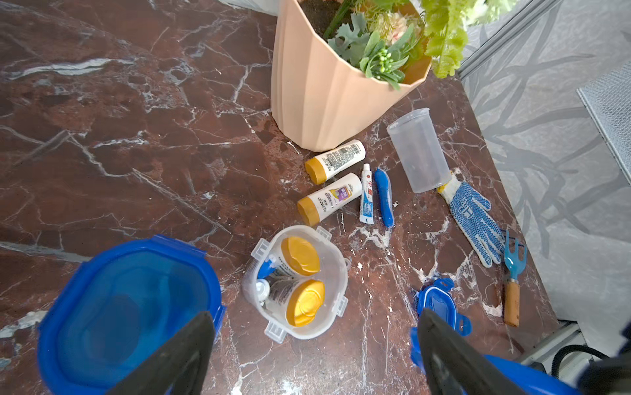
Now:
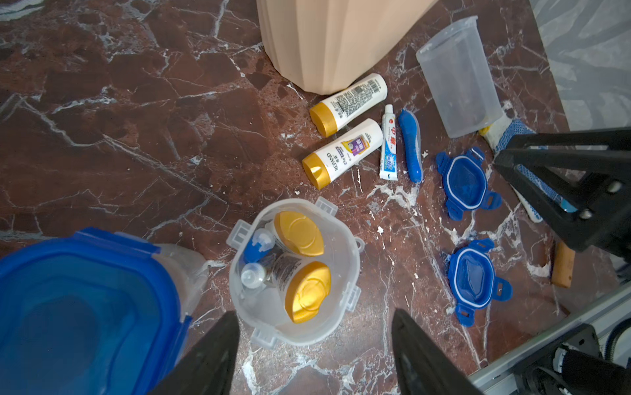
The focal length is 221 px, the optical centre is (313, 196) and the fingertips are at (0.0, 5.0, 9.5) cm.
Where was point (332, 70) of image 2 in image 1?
[326, 135]
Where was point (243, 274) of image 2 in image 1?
[254, 285]
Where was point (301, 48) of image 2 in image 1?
[303, 118]
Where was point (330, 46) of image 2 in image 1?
[325, 120]
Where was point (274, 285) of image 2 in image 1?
[274, 302]
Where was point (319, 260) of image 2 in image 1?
[314, 278]
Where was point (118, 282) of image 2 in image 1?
[180, 273]
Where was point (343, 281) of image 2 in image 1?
[334, 294]
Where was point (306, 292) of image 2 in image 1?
[305, 300]
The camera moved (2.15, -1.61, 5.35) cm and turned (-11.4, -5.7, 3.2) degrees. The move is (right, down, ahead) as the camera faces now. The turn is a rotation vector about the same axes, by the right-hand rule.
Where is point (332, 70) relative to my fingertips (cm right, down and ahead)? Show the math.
Same point in image 1: (326, 135)
Lens distortion: small, but non-square pixels can throw off triangulation
Depth by eye ~ 24.9 cm
Right of the camera ~ 2.2 cm
Down from the camera ~ -13.3 cm
From the fingertips = (right, down, depth) - fingertips = (2.2, -13.3, 24.9) - (0.0, 5.0, 9.5) = (2.2, -18.3, 15.4) cm
Would closing now pinch that exact spot? no
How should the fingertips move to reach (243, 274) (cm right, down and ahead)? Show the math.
Same point in image 1: (254, 285)
Lens distortion: small
Without the rotation = (254, 285) rotated by (11.4, 5.7, -3.2) degrees = (283, 238)
Parallax in x = 283 - 243 = 40 px
Pixels from centre = 283 - 313 = -30 px
Depth = (focal length * move right - pixels from centre * move ahead) / parallax = (221 * 2.15 - (-30) * 5.35) / 40 = (475.15 - (-160.5)) / 40 = 635.65 / 40 = 15.9 cm
Right of the camera ~ -5.0 cm
Down from the camera ~ 5.2 cm
From the fingertips = (right, down, depth) - fingertips = (-5.0, 5.2, 15.9) - (0.0, 5.0, 9.5) = (-5.0, 0.2, 6.4) cm
Would closing now pinch that exact spot? no
